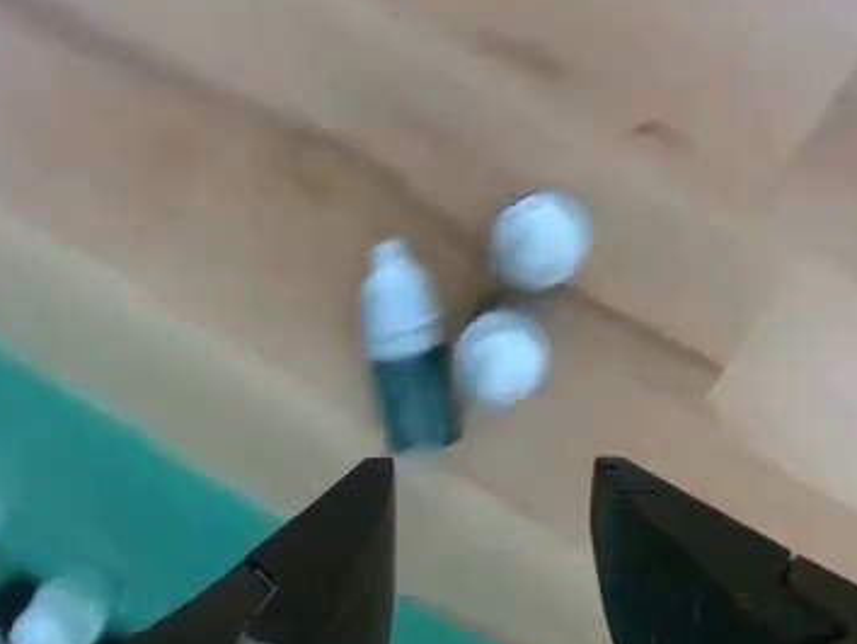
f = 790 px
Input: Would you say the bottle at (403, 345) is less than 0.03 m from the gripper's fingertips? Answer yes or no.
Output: no
